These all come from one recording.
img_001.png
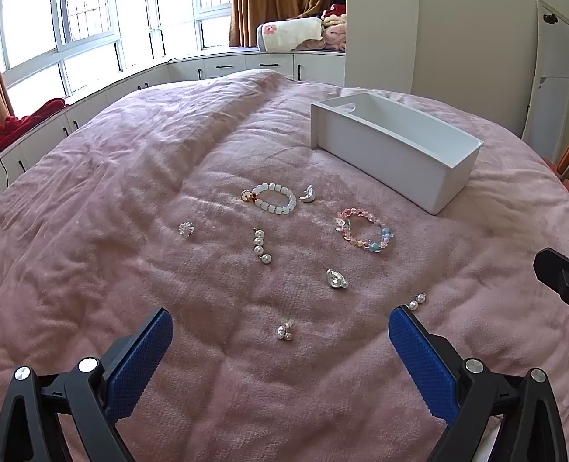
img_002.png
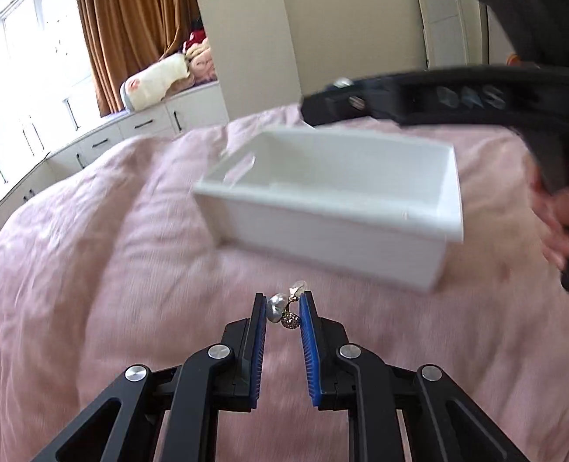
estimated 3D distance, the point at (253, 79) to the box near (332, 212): 1174 millimeters
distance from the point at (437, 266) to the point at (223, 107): 1548 millimeters
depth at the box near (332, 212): 233 millimeters
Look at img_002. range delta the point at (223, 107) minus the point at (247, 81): 317 millimeters
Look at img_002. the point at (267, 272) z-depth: 315 millimeters
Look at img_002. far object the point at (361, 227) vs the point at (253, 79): the point at (253, 79)
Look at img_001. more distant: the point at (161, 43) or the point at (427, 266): the point at (161, 43)
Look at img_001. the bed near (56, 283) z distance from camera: 257 millimeters
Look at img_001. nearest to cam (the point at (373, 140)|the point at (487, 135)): the point at (373, 140)
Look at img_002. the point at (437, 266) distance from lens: 229 millimeters
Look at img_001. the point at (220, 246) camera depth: 331 millimeters
